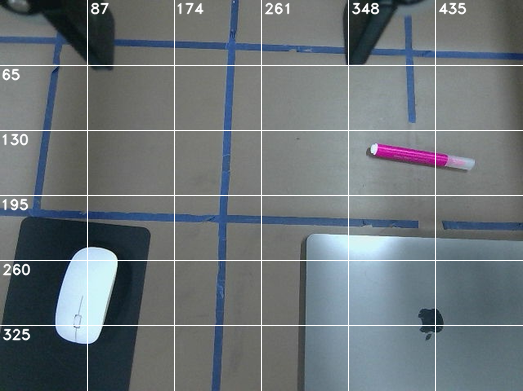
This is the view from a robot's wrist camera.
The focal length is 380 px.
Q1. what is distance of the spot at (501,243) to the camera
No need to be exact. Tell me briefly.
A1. Somewhere near 476 mm.

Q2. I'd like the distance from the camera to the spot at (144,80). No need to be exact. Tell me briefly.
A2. About 513 mm.

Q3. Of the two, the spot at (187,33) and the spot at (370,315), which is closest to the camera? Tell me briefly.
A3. The spot at (370,315) is closer to the camera.

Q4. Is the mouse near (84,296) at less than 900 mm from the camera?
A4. Yes.

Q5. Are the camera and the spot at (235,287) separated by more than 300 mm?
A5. Yes.

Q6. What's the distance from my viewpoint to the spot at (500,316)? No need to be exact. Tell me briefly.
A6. The spot at (500,316) sits about 461 mm away.

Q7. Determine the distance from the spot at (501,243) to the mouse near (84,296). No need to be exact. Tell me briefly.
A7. The distance is about 516 mm.

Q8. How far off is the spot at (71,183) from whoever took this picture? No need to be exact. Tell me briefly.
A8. It's roughly 488 mm from the lens.

